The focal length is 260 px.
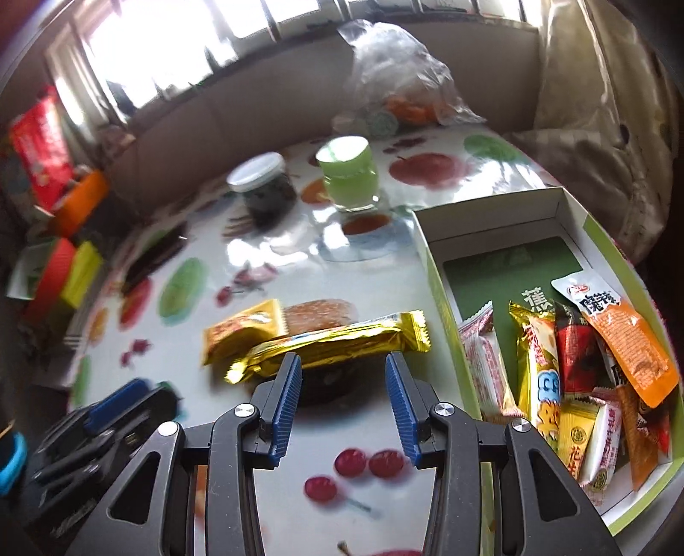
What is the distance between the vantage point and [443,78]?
246 millimetres

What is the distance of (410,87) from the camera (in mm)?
277

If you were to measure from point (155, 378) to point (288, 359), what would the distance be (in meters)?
0.193

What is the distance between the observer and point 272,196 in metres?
0.281

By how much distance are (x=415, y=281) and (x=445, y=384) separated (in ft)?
0.261

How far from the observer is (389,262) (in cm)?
20.6

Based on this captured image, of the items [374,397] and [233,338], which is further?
[233,338]

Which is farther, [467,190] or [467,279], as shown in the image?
[467,190]

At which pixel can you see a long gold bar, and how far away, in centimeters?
(338, 344), 15.2 centimeters

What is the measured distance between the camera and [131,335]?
0.841ft

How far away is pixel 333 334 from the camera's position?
15.3cm

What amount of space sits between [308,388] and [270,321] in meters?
0.060

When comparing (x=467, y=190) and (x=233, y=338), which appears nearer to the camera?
(x=233, y=338)

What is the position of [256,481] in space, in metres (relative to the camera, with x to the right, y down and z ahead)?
(-0.054, 0.122, 0.130)

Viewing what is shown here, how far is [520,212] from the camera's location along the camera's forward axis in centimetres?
17.2

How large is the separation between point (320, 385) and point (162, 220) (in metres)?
0.514

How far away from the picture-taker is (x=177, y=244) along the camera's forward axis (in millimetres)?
332

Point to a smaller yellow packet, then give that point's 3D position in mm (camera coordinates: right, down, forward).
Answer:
(244, 332), at (-72, 30, 184)

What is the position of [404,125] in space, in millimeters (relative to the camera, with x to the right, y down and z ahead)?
(100, -262, 346)

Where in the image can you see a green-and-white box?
(432, 274)
